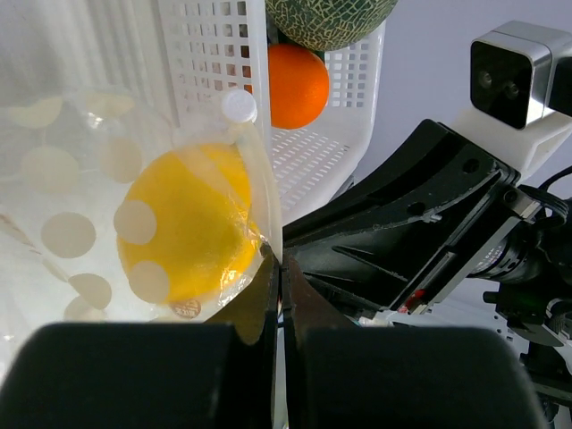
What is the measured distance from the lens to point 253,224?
0.146 m

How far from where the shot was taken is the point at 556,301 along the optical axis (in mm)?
219

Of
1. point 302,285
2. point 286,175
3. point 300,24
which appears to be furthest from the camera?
point 286,175

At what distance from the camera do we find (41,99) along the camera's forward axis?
0.183m

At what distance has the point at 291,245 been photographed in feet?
0.598

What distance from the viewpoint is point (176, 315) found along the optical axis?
14.7 centimetres

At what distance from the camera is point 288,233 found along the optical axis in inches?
7.49

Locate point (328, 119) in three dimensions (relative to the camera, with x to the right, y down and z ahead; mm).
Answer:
(50, -120, 424)

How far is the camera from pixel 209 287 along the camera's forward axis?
140 mm

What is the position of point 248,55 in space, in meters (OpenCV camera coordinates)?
(-0.022, -0.089, 0.191)

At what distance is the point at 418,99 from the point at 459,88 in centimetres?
7.2

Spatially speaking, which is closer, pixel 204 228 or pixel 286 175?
pixel 204 228

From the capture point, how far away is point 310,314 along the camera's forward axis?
0.273ft

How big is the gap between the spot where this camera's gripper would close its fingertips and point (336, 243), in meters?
0.042

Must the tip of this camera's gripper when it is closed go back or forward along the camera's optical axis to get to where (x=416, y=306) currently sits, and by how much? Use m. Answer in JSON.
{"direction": "forward", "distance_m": 0.051}

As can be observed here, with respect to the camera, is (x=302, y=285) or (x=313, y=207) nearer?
(x=302, y=285)

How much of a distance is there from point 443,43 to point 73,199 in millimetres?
653

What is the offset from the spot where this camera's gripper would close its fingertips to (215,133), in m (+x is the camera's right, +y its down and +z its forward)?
(-0.032, -0.059, 0.014)

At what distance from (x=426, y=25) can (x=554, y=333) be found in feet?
1.820

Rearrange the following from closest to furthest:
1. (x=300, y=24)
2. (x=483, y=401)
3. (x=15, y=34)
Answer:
(x=483, y=401)
(x=15, y=34)
(x=300, y=24)

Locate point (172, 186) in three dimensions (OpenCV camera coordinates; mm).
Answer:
(-47, -13, 142)

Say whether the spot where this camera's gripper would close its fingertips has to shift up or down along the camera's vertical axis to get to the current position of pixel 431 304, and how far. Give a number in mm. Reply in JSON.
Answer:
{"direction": "down", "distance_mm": 31}

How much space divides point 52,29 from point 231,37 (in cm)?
9.4

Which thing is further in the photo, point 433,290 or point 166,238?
point 433,290

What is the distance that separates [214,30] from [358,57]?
237mm

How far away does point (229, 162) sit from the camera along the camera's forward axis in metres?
0.152

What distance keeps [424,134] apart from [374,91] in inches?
9.08
